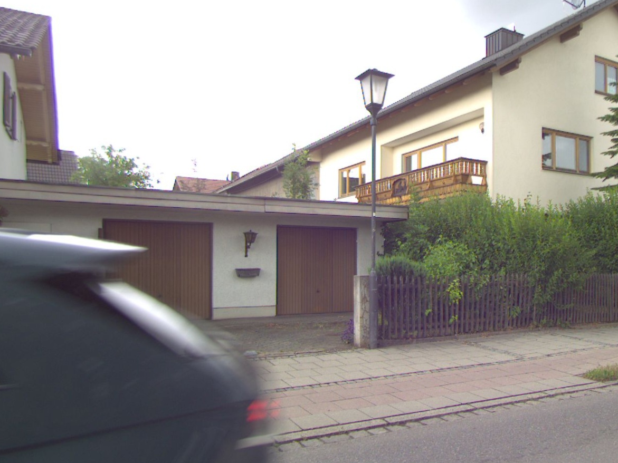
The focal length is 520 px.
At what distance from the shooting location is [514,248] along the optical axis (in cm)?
1001

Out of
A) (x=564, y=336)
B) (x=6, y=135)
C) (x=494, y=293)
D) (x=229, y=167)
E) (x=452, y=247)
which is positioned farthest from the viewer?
(x=229, y=167)

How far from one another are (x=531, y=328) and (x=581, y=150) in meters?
10.8

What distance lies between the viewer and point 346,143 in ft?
77.2

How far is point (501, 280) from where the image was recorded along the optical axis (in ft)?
30.7

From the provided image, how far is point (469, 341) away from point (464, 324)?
849 millimetres

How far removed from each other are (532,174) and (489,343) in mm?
9545

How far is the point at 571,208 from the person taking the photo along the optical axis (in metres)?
13.6

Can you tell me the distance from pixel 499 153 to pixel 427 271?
25.0 feet

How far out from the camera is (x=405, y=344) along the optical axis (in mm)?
8097

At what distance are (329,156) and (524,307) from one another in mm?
16534

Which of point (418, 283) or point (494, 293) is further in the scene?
point (494, 293)

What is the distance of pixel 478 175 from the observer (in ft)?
51.2

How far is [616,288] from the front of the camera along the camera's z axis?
1067 cm

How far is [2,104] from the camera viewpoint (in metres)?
14.8

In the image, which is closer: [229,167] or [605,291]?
[605,291]

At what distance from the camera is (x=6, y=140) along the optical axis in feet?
49.5

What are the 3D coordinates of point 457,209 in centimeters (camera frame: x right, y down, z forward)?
(349, -50, 1186)

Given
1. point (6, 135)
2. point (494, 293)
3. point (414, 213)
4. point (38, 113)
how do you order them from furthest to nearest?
1. point (38, 113)
2. point (6, 135)
3. point (414, 213)
4. point (494, 293)

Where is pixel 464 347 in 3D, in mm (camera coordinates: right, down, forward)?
(2426, 1732, 7815)

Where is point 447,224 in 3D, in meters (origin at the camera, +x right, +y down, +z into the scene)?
(3.28, -0.17, 11.94)

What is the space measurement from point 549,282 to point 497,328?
138cm
